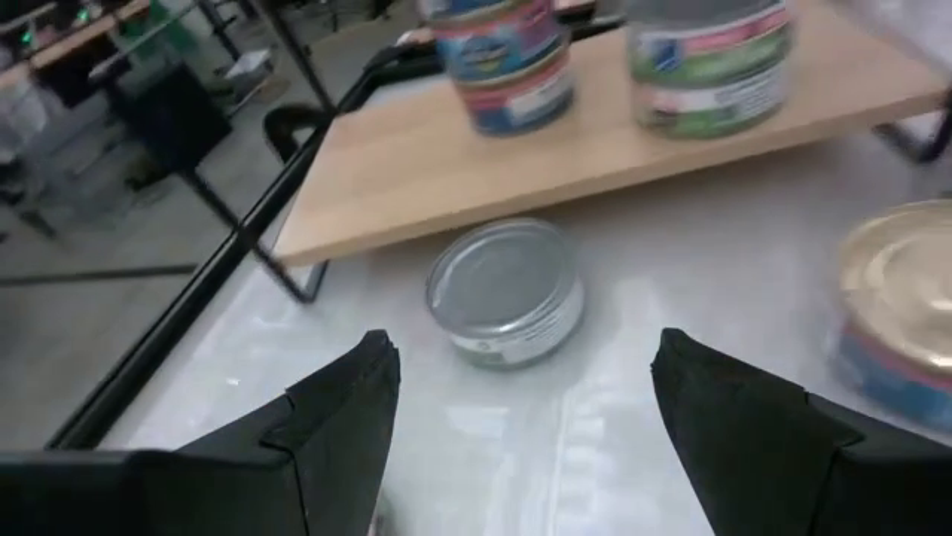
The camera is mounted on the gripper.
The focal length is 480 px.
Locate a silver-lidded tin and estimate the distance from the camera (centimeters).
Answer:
(503, 291), 26.0 centimetres
